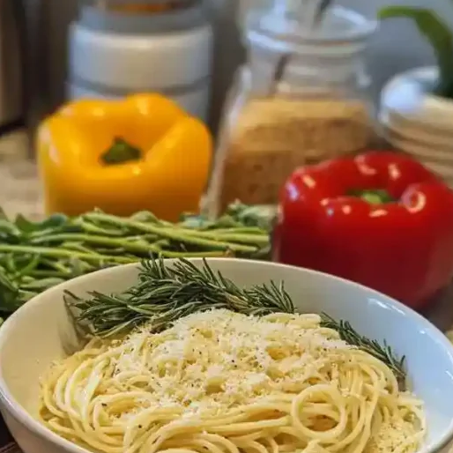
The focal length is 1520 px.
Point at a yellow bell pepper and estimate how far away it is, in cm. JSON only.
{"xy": [123, 157], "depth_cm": 79.1}
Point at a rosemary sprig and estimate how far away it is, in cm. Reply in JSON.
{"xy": [195, 297], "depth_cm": 63.6}
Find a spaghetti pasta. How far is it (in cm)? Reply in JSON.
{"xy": [235, 401], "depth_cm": 57.2}
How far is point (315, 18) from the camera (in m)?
0.79
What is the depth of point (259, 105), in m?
0.80
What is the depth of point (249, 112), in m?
0.79
